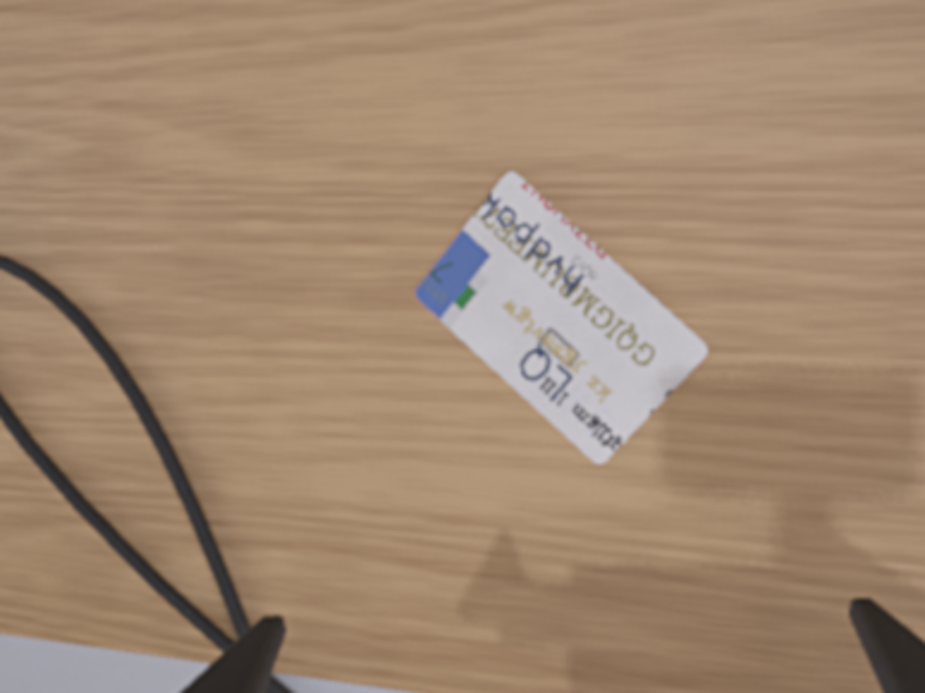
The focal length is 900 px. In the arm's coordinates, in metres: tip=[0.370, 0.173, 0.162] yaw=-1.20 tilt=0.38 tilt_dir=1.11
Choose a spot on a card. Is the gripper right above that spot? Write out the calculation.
Card: at (560, 319)
Where the gripper would land: (678, 417)
Offset right in the image ≈ -0.038 m
Offset up in the image ≈ 0.032 m
Image right, in the arm's axes = (cos(yaw), sin(yaw)) = (cos(-1.20), sin(-1.20)) = (0.362, -0.932)
Image up, in the arm's axes = (-sin(yaw), cos(yaw)) = (0.932, 0.362)
Move = offset right · image right + offset up · image up = -0.038 · (0.362, -0.932) + 0.032 · (0.932, 0.362) = (0.016, 0.047) m
Target = tip + move = (0.370, 0.173) + (0.016, 0.047) = (0.386, 0.220) m
Distance to move = √(0.016² + 0.047²) = 0.050 m
Lined up (within 0.02 m)? 0.050 ≥ 0.02, so no
